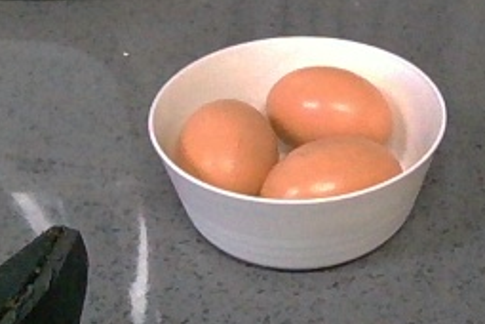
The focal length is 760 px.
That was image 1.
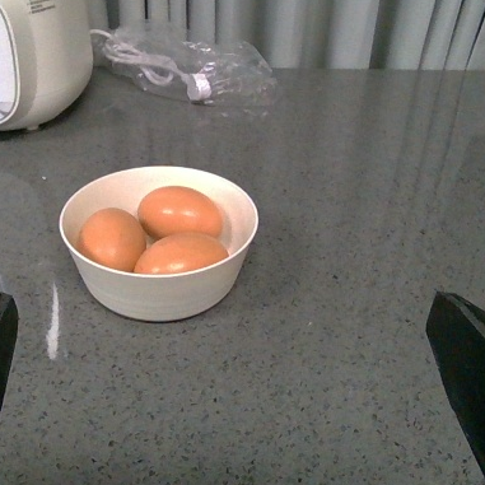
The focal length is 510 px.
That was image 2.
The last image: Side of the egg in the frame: left.
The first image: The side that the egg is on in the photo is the right.
